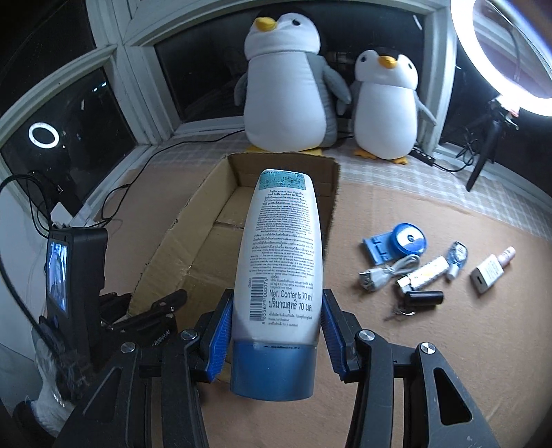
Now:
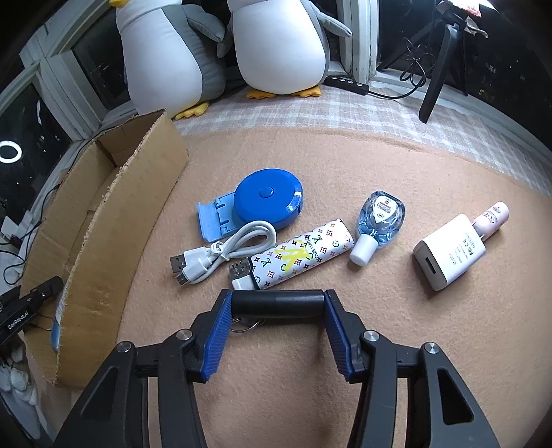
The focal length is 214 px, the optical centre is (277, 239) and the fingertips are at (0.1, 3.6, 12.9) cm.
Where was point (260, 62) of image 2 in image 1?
[379, 133]
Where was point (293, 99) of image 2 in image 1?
[389, 163]
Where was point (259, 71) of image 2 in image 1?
[376, 139]
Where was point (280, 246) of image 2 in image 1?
[420, 269]
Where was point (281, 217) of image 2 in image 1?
[419, 253]
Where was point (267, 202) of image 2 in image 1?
[412, 244]
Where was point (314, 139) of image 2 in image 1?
[415, 203]
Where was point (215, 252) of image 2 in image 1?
[389, 271]
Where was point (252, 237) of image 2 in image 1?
[408, 263]
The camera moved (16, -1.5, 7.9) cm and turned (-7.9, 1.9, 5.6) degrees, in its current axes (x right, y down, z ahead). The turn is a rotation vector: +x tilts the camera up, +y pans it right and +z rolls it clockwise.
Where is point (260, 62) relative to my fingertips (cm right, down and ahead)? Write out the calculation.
Same point in image 1: (379, 133)
Lens distortion: too large to triangulate
Estimated depth: about 19.3 cm
Right of the camera: about -2.0 cm
Down from the camera: about -21.6 cm
From the fingertips = (right, down, depth) - fingertips = (-2.0, -21.6, 19.3) - (0.1, 3.6, 12.9) = (-2.1, -25.2, 6.4) cm
If I closed now, would that point be between the fingertips? no
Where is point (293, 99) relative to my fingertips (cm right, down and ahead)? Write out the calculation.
Same point in image 1: (389, 163)
Lens distortion: too large to triangulate
Estimated depth: about 24.4 cm
Right of the camera: about 2.2 cm
Down from the camera: about -19.1 cm
From the fingertips = (right, down, depth) - fingertips = (2.2, -19.1, 24.4) - (0.1, 3.6, 12.9) = (2.1, -22.7, 11.5) cm
If I closed now, would that point be between the fingertips? no
